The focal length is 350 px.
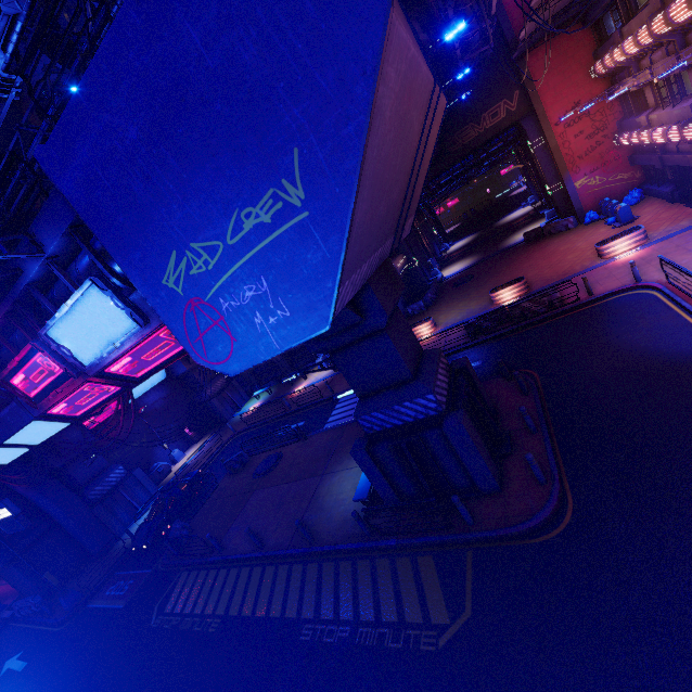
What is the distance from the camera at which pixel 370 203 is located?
276 inches

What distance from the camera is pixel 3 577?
2361cm

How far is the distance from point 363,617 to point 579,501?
6.65 meters

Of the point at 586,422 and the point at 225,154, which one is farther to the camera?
the point at 586,422

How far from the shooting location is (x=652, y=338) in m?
12.7

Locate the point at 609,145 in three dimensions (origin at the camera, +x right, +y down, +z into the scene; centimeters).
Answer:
(1863, -1416, 2455)

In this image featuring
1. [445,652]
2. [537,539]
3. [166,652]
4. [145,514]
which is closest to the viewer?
[445,652]

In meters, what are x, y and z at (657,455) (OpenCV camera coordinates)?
(8.13, 2.84, 9.03)

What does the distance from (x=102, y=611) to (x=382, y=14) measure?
83.9 ft

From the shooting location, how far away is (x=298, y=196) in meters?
5.94

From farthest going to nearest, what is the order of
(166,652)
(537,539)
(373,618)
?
1. (166,652)
2. (373,618)
3. (537,539)

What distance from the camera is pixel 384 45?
4660 millimetres

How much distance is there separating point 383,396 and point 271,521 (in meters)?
9.11

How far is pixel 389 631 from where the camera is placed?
8.96 metres

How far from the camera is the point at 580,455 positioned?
10261 mm

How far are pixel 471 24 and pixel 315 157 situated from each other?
18.9 metres

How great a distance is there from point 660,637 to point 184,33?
1299 centimetres

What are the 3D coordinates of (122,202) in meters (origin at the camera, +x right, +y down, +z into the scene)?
(-4.62, -2.97, 7.17)

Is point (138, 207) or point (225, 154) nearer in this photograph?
point (225, 154)

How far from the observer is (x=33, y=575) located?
22.1 metres

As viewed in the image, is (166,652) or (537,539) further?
(166,652)

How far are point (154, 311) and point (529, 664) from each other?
36.2 ft

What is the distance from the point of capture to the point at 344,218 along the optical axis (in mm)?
5864
